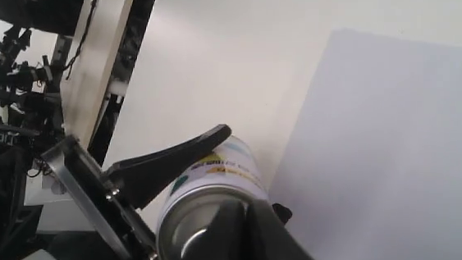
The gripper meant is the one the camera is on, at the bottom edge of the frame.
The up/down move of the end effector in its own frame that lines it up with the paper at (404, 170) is 3 cm down.
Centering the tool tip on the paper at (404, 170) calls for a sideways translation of 10 cm right.
